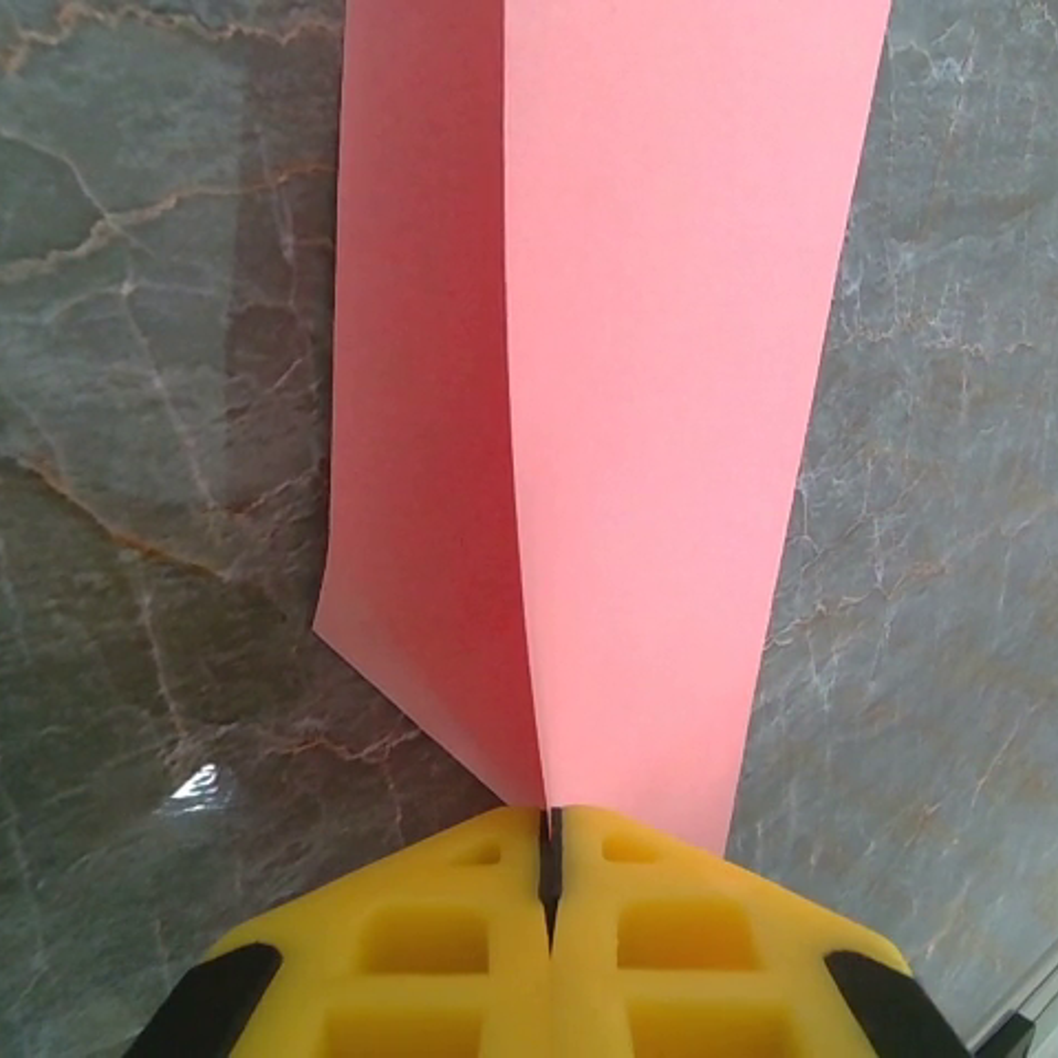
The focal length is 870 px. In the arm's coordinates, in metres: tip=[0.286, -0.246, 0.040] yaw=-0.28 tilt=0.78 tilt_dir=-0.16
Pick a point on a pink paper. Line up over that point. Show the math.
Pink paper: at (596, 192)
Spot straight below the gripper: (393, 741)
Error right in the picture ≈ 0.030 m
Error up in the picture ≈ 0.067 m
Picture right, in the arm's axes = (cos(yaw), sin(yaw)) = (cos(-0.28), sin(-0.28)) = (0.961, -0.276)
Picture up, in the arm's axes = (-sin(yaw), cos(yaw)) = (0.276, 0.961)
Move = error right × picture right + error up × picture up = 0.030 × (0.961, -0.276) + 0.067 × (0.276, 0.961) = (0.047, 0.056) m
Goal = tip + move = (0.286, -0.246) + (0.047, 0.056) = (0.333, -0.190) m
Distance to move = √(0.047² + 0.056²) = 0.073 m
Lined up to begin with (within 0.02 m)? 0.073 ≥ 0.02, so no
